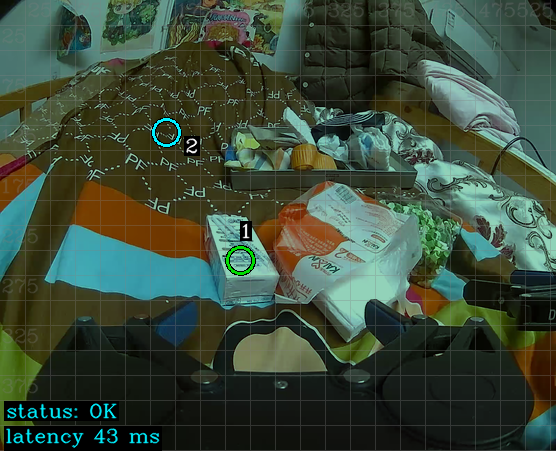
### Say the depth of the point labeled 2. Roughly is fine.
Roughly 17 inches.

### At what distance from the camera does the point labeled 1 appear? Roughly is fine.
Roughly 10 inches.

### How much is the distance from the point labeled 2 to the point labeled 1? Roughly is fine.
Roughly 14 inches.

